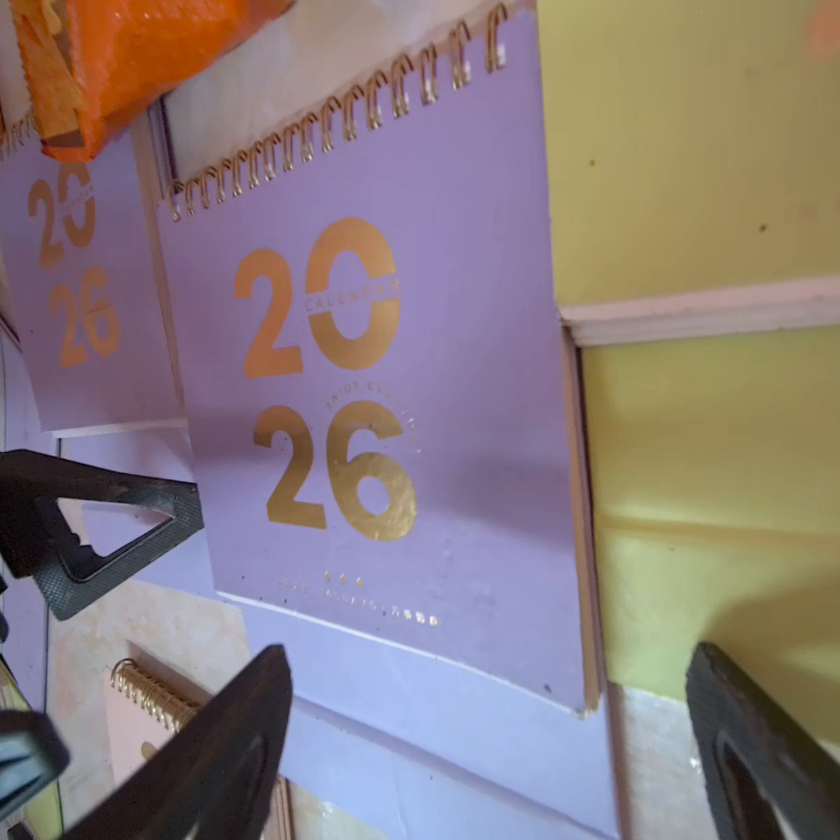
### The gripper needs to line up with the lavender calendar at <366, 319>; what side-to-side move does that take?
3.1 cm to the left

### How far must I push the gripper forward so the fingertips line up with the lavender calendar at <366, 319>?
5.6 cm

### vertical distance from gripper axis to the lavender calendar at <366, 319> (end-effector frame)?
5.2 cm up

